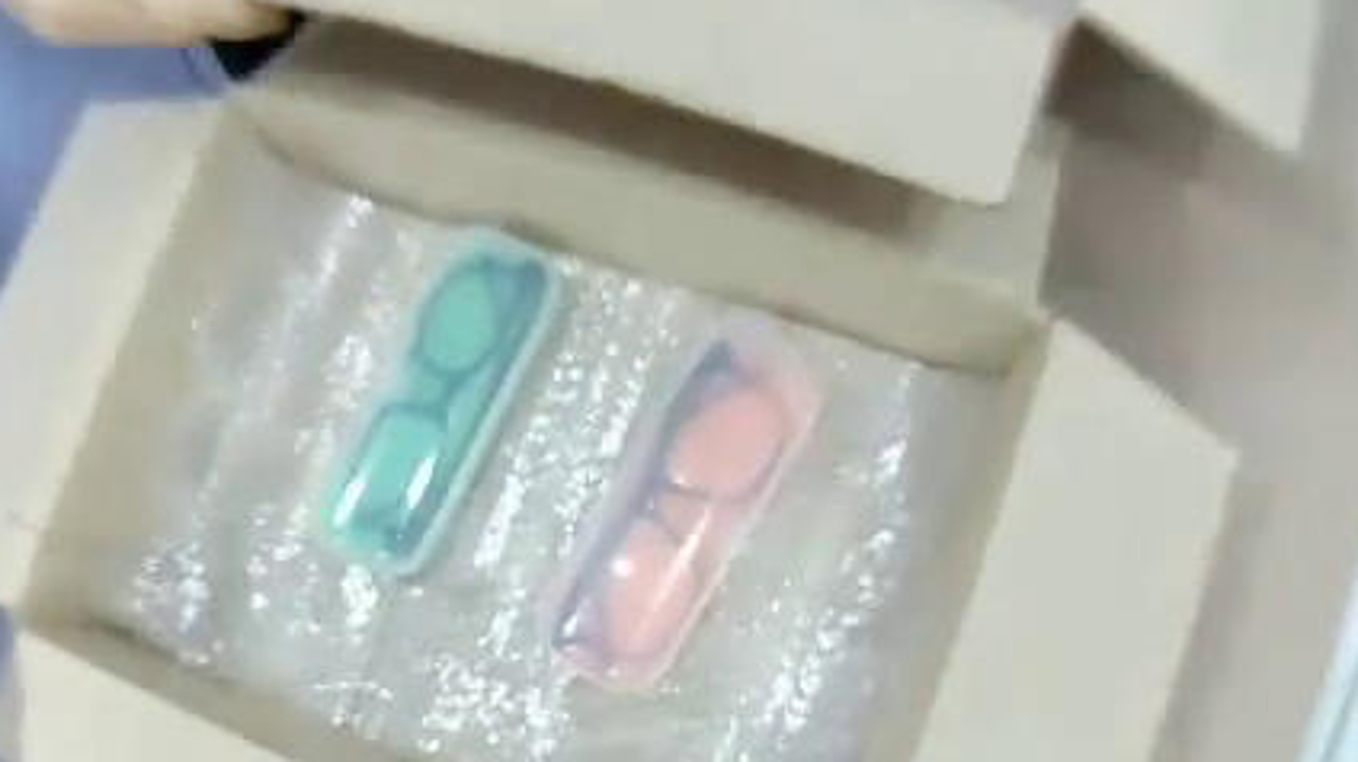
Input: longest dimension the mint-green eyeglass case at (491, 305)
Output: 0.167 m end to end.
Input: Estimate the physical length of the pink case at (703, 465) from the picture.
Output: 0.174 m, roughly.
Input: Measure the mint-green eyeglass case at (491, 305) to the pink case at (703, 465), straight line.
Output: My estimate is 0.122 m.
